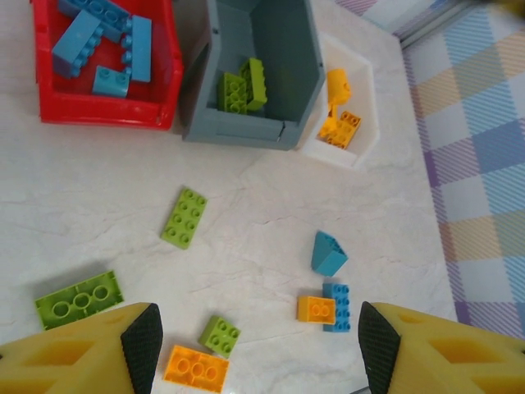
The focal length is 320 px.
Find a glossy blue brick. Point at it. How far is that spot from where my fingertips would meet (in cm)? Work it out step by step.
Where the fingertips would meet: pixel (260, 320), depth ~ 9.3 cm
Glossy blue brick: pixel (329, 258), depth ~ 43.7 cm
Forward = object depth - fingertip depth = 43.7 - 9.3 = 34.4 cm
Right of the fingertips ~ 9.6 cm
Down from the fingertips ~ 4.6 cm
Straight-line distance = sqrt(forward**2 + right**2 + down**2) = sqrt(34.4**2 + 9.6**2 + 4.6**2) = 36.0 cm
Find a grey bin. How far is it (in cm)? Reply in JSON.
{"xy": [205, 34], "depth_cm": 31.0}
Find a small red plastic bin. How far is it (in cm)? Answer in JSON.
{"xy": [68, 102], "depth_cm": 28.4}
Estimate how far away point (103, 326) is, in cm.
7.3
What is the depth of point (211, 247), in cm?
37.6
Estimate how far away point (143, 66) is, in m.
0.34
